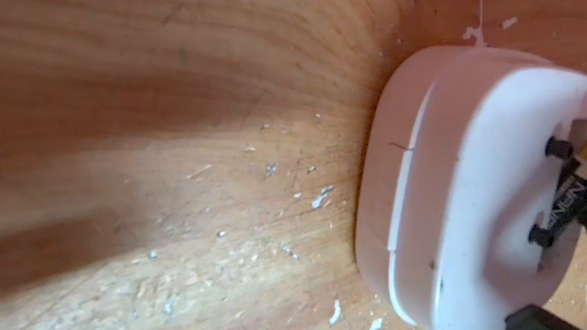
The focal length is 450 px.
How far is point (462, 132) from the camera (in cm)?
12.8
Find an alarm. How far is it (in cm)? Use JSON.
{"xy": [457, 191], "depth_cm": 13.0}
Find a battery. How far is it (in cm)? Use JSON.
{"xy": [575, 191], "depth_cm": 15.7}
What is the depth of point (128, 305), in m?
0.11
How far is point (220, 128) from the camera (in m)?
0.12
